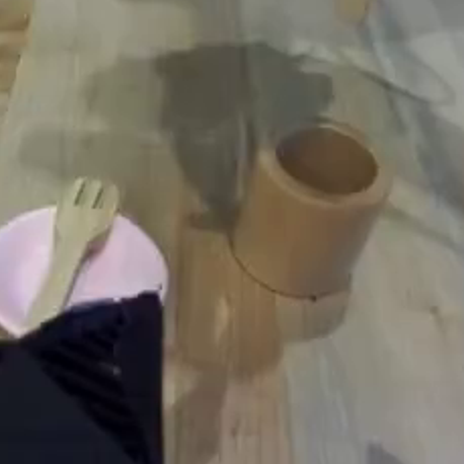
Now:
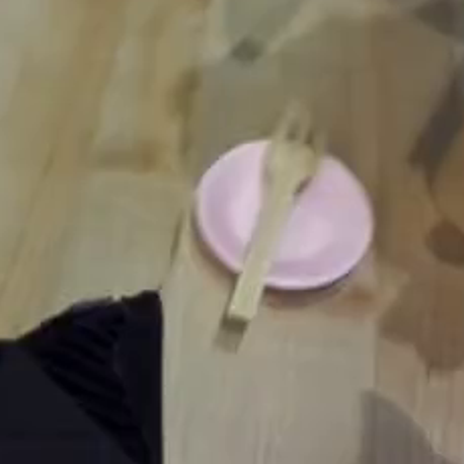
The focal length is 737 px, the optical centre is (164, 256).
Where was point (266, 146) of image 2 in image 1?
[54, 212]
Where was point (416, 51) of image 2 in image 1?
[216, 125]
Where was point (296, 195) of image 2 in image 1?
[86, 255]
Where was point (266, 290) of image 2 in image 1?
hidden
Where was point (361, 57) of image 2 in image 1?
[162, 132]
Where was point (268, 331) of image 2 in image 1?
hidden
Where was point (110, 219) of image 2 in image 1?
out of view
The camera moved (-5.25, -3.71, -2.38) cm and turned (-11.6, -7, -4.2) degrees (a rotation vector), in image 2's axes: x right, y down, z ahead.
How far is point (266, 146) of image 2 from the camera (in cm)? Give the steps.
Same point in image 1: (54, 212)
Lens distortion: small
Corrected for the turn = (54, 212) rotated by (11.6, 7, 4.2) degrees = (152, 55)
Disparity in x = 152 - 266 = -114 px
Pixels from centre = 152 - 164 = -12 px
Depth = (focal length * move right - pixels from centre * move ahead) / disparity = (737 * (-5.25) - (-12) * (-2.38)) / (-114) = (-3869.25 - 28.56) / (-114) = -3897.81 / (-114) = 34.2 cm
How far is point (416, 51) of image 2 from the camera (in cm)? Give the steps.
Same point in image 1: (216, 125)
Lens distortion: small
Corrected for the turn = (216, 125) rotated by (11.6, 7, 4.2) degrees = (330, -33)
Disparity in x = 330 - 416 = -86 px
Pixels from centre = 330 - 164 = 166 px
Depth = (focal length * move right - pixels from centre * move ahead) / disparity = (737 * (-5.25) - 166 * (-2.38)) / (-86) = (-3869.25 - (-395.08)) / (-86) = -3474.17 / (-86) = 40.4 cm
